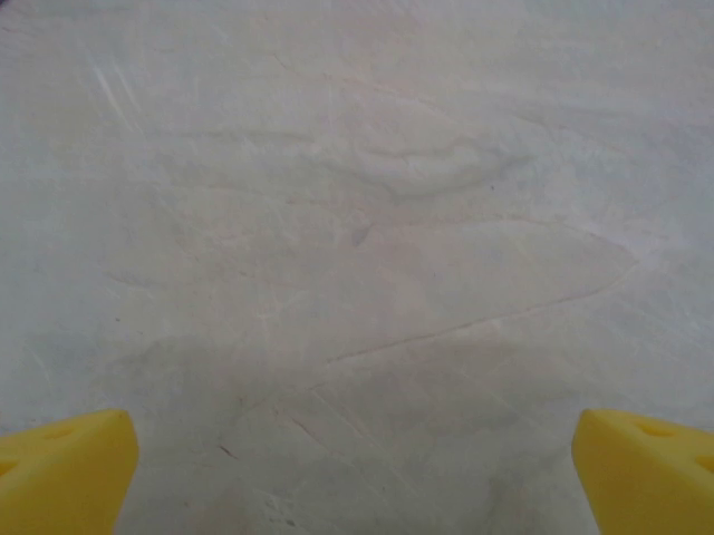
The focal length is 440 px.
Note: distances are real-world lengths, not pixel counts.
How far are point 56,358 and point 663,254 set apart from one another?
220 mm

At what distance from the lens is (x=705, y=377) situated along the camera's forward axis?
5.32 inches

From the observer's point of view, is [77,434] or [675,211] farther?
[675,211]

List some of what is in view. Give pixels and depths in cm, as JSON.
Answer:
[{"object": "table", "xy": [357, 223], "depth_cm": 17.5}]

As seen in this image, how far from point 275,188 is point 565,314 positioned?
0.12 metres

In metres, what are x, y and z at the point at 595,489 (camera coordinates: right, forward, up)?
(0.049, 0.086, -0.044)

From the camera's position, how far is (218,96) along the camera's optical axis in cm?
22.7

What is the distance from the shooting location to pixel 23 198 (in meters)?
0.19

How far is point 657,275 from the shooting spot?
0.16 metres

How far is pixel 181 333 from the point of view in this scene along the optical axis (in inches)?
5.93

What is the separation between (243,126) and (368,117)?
0.06m

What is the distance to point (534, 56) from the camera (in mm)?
236

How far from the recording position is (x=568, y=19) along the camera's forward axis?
10.04 inches

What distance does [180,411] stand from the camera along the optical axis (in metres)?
0.14

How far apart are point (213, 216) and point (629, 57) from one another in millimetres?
231

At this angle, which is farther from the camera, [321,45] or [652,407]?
[321,45]

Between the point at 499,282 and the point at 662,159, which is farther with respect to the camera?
the point at 662,159

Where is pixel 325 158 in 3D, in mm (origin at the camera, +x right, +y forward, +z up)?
(-11, 197, 50)
